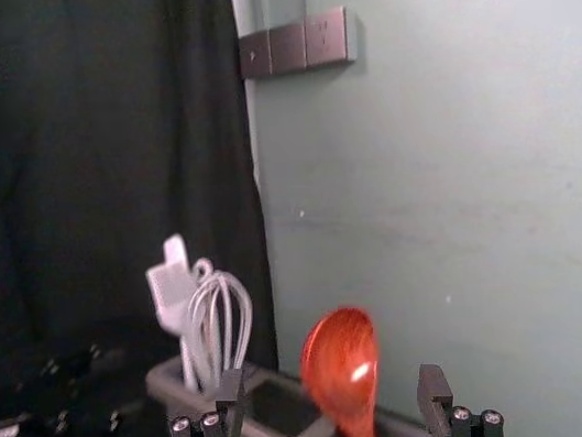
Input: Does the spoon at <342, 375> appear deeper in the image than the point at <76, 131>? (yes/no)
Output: no
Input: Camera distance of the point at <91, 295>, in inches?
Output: 33.6 inches
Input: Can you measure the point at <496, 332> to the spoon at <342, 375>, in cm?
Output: 57.6 centimetres
